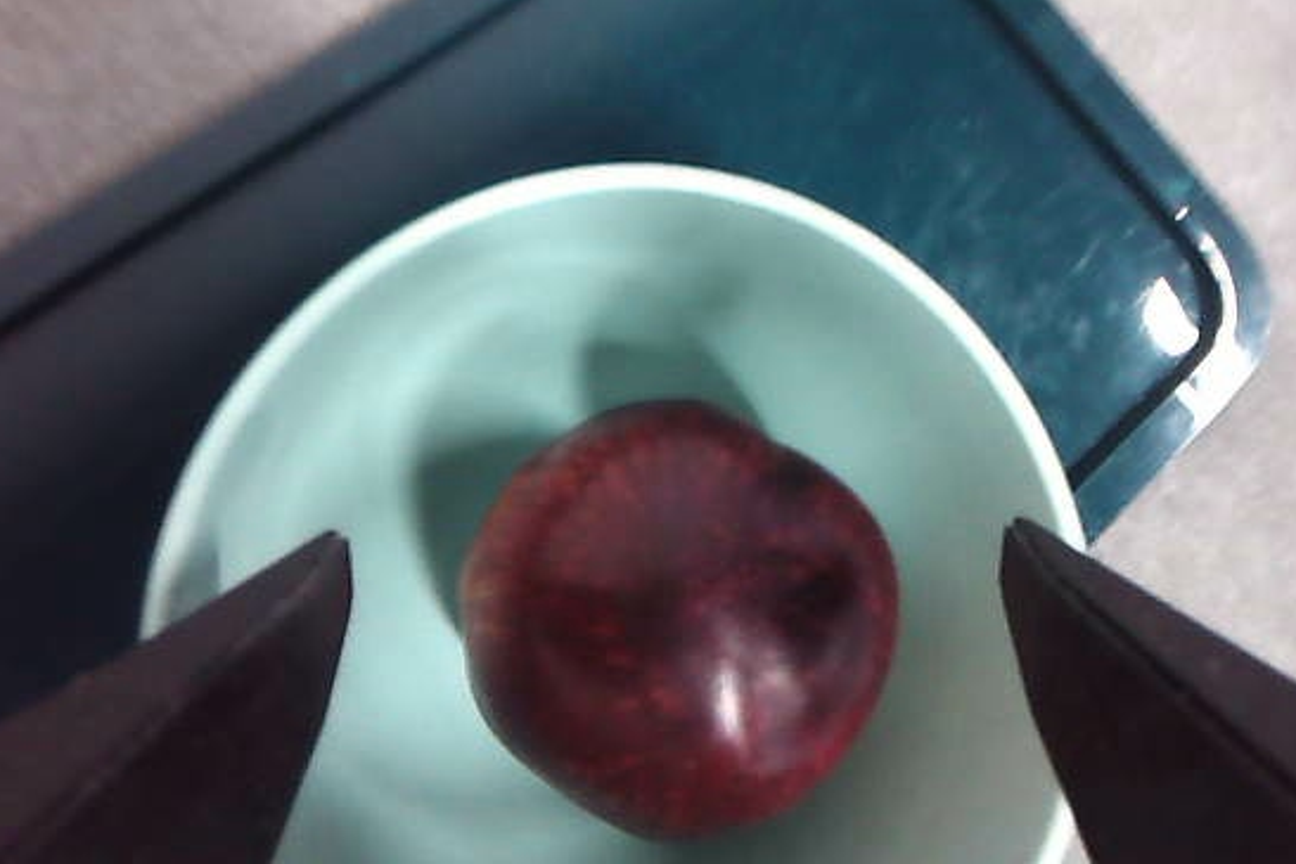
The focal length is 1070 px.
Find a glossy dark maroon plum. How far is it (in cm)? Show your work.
Location: (681, 590)
Edge pixels: (496, 505), (854, 733)
Size in pixels = √((854 − 496)² + (733 − 505)²) = 424 px
Physical size ≈ 5.9 cm
Distance = focal length × physical size ÷ size in pixels = 1070 × 5.9 ÷ 424 = 14.9 cm
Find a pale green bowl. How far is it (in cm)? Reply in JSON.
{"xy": [546, 301], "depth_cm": 18.6}
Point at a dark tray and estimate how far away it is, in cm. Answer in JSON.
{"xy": [775, 1], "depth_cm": 22.8}
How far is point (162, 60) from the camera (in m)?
0.199
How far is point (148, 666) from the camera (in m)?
0.091
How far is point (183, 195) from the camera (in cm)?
19.0
